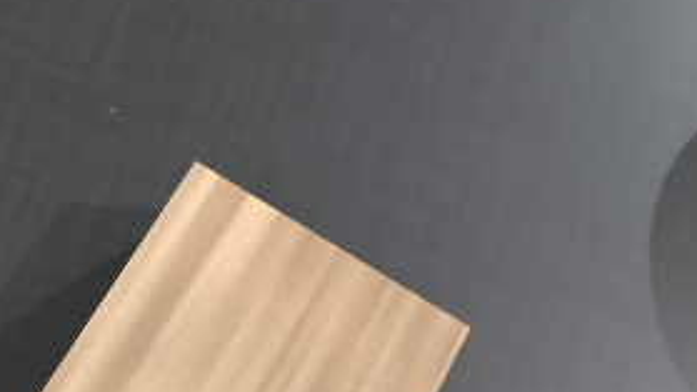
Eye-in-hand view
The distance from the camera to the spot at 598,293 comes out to two hundred sixty-six millimetres.
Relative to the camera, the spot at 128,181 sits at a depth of two hundred fifty-one millimetres.
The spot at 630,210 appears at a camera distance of two hundred seventy-five millimetres.
